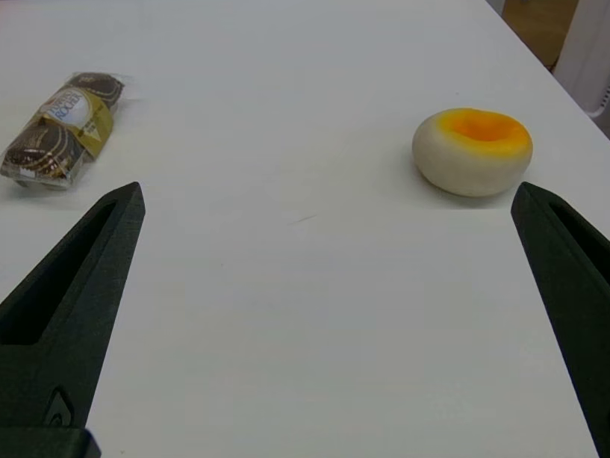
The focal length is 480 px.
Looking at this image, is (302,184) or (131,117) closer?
(302,184)

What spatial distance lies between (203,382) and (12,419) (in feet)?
0.661

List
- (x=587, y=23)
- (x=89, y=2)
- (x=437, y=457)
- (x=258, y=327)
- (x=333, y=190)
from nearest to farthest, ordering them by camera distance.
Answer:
(x=437, y=457), (x=258, y=327), (x=333, y=190), (x=89, y=2), (x=587, y=23)

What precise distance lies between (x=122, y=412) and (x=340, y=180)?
21.2cm

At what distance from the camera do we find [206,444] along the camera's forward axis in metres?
0.242

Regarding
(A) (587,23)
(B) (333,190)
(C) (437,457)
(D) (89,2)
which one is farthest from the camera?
(A) (587,23)

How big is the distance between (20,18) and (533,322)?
64.2 centimetres

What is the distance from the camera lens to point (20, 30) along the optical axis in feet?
1.789

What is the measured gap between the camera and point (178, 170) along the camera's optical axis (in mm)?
373

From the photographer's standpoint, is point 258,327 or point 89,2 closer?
point 258,327

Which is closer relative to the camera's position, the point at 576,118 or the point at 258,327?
the point at 258,327

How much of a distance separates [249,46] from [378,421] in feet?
1.317

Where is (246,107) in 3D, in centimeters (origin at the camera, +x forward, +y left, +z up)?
(42.7, 5.3, 10.8)

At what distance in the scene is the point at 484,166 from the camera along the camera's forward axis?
12.54 inches

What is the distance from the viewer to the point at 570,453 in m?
0.241

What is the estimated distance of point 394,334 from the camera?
0.280 m

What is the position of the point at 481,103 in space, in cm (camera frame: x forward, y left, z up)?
(43.0, -15.5, 11.1)

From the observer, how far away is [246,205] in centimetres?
34.7

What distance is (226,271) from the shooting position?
308 millimetres

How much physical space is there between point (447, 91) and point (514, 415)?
0.292 m

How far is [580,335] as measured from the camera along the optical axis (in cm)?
10.1

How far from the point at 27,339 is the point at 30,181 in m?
0.301

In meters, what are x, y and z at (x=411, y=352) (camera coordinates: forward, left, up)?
(0.273, -0.059, -0.069)
